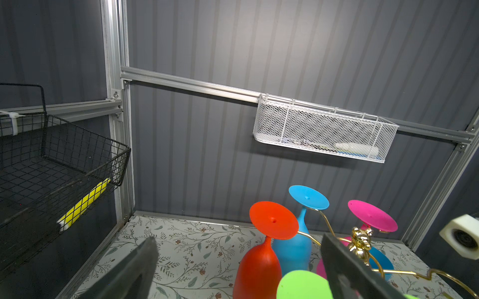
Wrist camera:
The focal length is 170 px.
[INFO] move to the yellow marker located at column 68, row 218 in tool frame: Left: 9.4 in, down: 3.9 in, forward: 4.4 in
